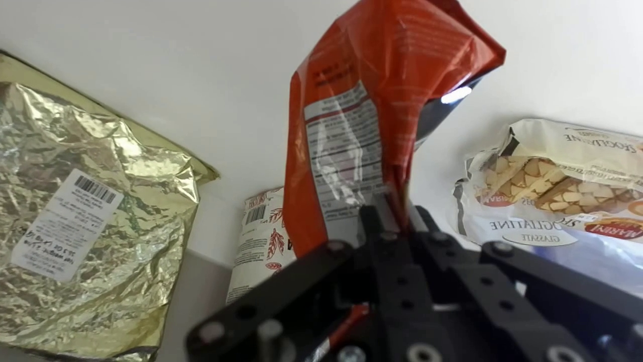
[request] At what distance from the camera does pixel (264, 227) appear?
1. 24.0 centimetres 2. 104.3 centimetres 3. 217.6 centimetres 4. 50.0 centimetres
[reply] 4. 50.0 centimetres
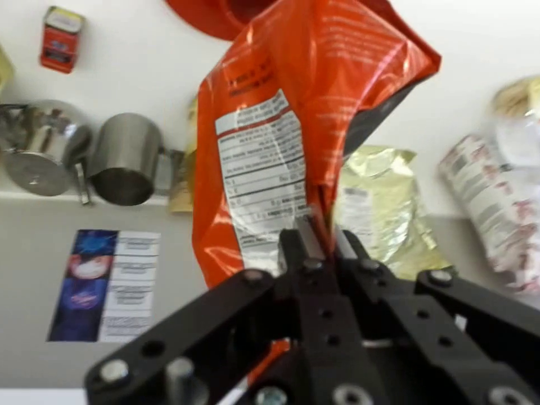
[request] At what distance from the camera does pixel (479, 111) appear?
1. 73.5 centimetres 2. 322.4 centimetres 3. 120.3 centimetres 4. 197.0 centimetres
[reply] 1. 73.5 centimetres
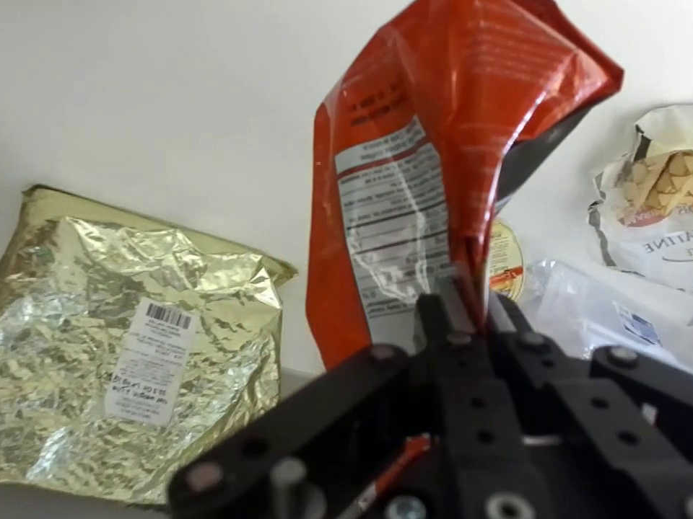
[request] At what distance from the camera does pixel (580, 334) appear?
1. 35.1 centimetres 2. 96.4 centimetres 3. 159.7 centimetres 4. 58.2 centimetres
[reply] 4. 58.2 centimetres
